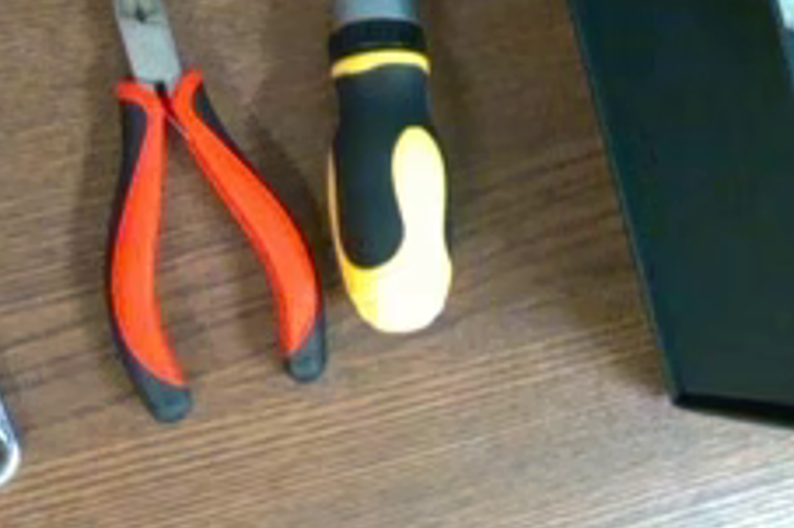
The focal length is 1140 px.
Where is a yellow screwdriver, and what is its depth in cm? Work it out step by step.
Location: (386, 162)
Edge pixels: (339, 101), (430, 97)
Size in the image = sqrt((430 - 339)^2 + (101 - 97)^2) = 91 px
Real size ≈ 2.2 cm
Depth = focal length * real size / size in the image = 1140 * 2.2 / 91 = 27.6 cm
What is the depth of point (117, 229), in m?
0.276
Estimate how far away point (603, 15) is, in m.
0.303
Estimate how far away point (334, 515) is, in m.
0.290
